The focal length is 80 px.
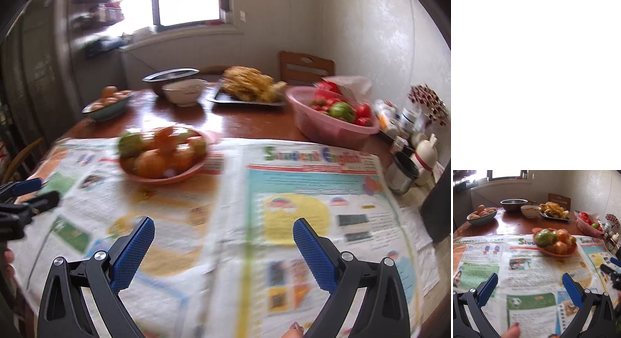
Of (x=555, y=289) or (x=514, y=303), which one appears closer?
(x=514, y=303)

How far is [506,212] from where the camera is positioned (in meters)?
0.45

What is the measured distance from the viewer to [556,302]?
0.483ft

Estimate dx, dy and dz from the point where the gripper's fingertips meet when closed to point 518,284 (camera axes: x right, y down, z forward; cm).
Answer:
(-2.7, 3.6, 3.2)

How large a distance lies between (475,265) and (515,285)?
127mm

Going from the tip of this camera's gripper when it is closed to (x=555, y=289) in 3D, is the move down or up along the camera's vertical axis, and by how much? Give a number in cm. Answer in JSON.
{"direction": "down", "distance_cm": 5.0}

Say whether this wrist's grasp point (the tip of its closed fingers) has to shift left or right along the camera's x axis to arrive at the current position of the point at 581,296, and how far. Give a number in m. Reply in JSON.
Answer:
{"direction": "right", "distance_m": 0.058}

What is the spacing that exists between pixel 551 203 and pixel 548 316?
22.15 inches

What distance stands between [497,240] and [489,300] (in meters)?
0.19

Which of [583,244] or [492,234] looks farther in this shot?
[583,244]

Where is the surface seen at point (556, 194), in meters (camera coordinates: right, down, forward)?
(0.324, -0.889, 0.937)

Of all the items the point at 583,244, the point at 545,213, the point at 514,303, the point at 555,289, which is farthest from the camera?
the point at 545,213

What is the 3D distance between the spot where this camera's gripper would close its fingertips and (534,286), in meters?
0.05

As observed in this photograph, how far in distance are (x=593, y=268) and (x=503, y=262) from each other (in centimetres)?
29.5

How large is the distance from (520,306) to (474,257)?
0.622 feet

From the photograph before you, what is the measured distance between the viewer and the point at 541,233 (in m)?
0.21

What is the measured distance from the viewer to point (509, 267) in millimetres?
189

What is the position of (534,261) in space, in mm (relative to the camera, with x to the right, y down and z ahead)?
(-6, 20, 214)

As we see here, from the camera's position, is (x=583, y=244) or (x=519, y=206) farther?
(x=519, y=206)

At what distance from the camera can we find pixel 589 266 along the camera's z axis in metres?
0.23

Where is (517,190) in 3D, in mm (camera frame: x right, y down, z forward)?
(-253, -933, 862)

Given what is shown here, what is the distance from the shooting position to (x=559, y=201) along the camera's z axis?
1045 millimetres

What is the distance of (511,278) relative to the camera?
0.17 m

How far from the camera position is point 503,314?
0.368 ft

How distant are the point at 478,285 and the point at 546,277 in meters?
0.17

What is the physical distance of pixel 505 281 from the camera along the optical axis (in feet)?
0.53

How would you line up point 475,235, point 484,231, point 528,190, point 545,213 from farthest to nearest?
point 528,190 → point 545,213 → point 484,231 → point 475,235
